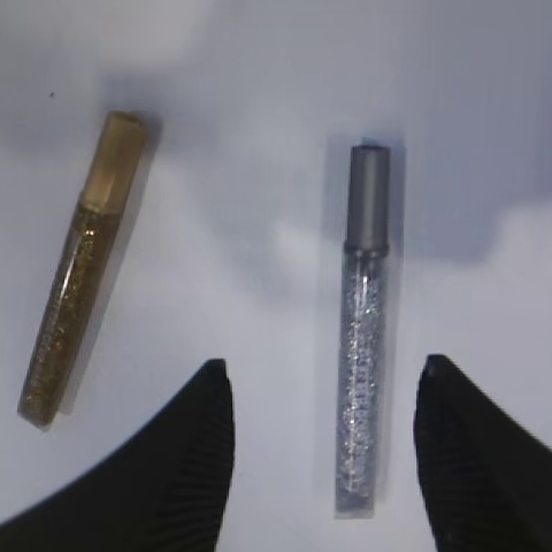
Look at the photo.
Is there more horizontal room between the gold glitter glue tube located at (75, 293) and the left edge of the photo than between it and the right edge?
No.

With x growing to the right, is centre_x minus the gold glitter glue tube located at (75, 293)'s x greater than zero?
Yes.

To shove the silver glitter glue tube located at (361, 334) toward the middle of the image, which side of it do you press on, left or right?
Right.

